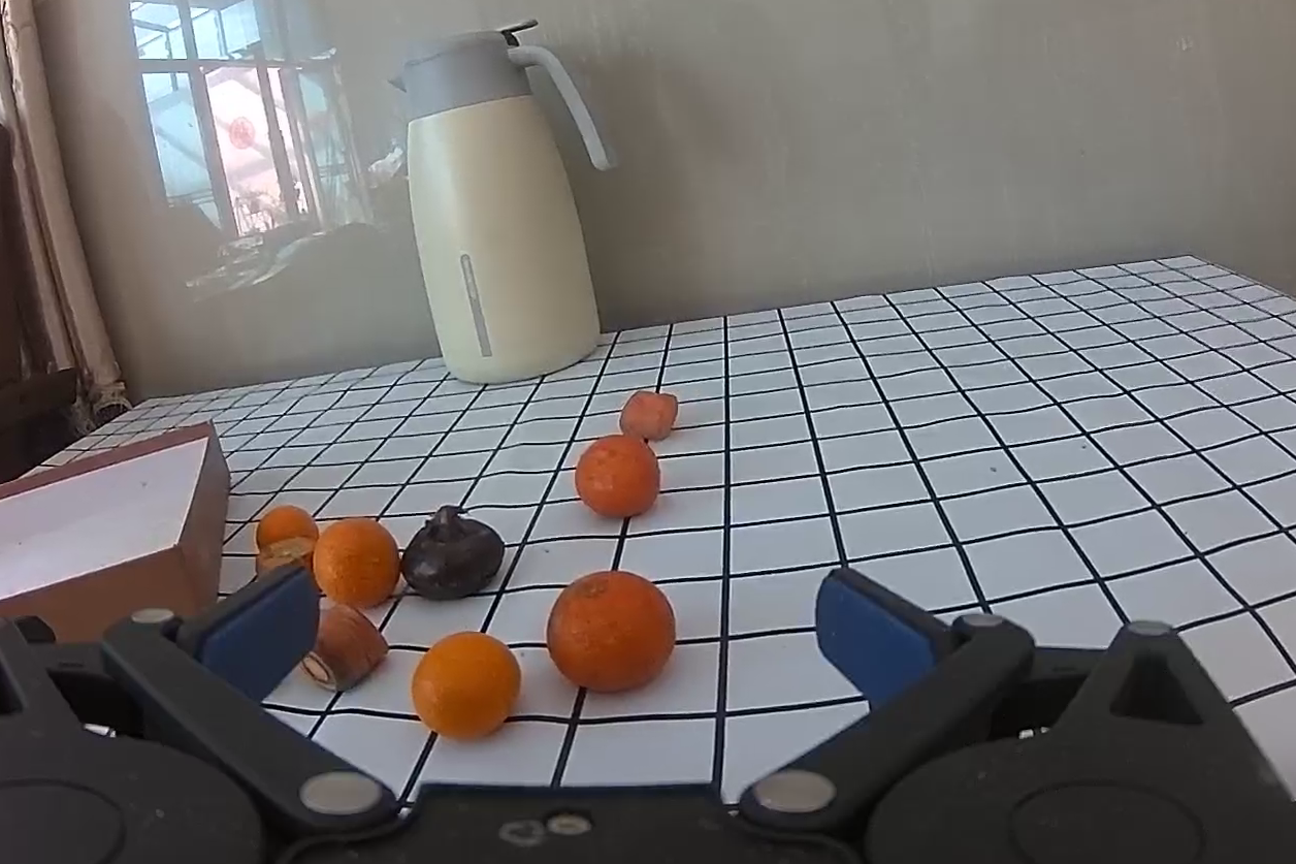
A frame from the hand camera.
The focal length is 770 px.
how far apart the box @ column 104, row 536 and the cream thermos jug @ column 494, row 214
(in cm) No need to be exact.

Roughly 36 cm.

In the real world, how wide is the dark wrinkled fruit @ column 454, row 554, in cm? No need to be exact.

Roughly 4 cm.

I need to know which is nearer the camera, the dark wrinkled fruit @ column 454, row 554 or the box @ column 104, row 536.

The dark wrinkled fruit.

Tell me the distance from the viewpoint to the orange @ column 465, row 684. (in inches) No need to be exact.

Roughly 9 in.

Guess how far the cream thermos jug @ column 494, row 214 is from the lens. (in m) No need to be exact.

Roughly 0.56 m.

